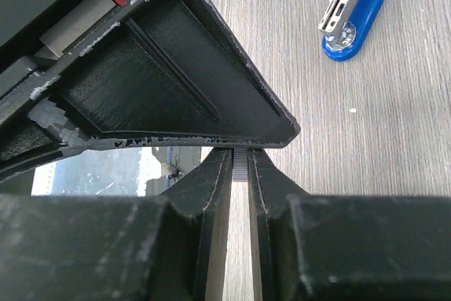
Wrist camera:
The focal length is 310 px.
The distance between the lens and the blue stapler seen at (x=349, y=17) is twenty-seven centimetres.
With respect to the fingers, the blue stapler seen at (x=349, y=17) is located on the right.
